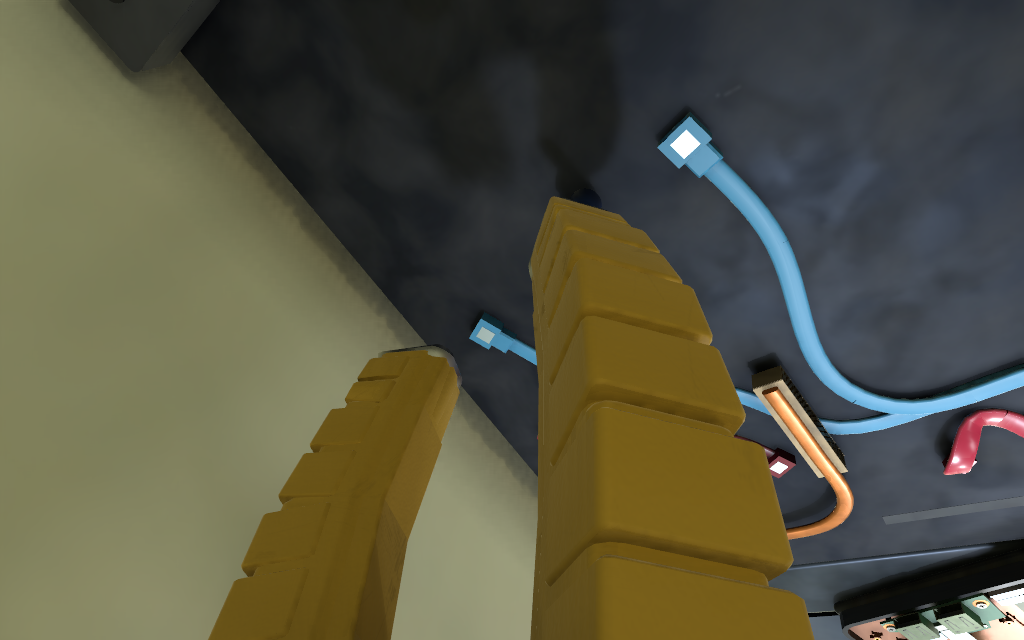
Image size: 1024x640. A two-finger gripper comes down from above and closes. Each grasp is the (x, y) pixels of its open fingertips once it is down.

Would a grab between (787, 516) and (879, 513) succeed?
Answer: No

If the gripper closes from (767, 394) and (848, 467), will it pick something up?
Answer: No

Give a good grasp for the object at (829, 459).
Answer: [[774, 455], [872, 449]]

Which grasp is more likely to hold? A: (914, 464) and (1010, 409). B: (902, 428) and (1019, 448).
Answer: B

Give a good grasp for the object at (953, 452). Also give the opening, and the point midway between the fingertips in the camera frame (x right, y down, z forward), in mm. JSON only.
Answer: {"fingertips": [[917, 428], [1004, 444]], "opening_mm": 32, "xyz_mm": [186, 49, 231]}

